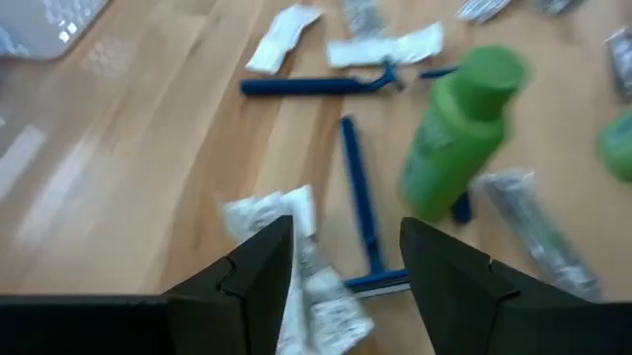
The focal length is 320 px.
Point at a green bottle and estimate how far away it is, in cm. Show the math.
Location: (459, 134)
Edge pixels: (423, 118), (497, 146)
Apparent size = √((497 − 423)² + (146 − 118)²) = 79 px
True size ≈ 3.2 cm
Depth = focal length × true size ÷ apparent size = 320 × 3.2 ÷ 79 = 13.0 cm
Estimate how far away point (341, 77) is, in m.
0.227
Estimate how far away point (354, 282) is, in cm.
15.7
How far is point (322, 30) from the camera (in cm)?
26.6
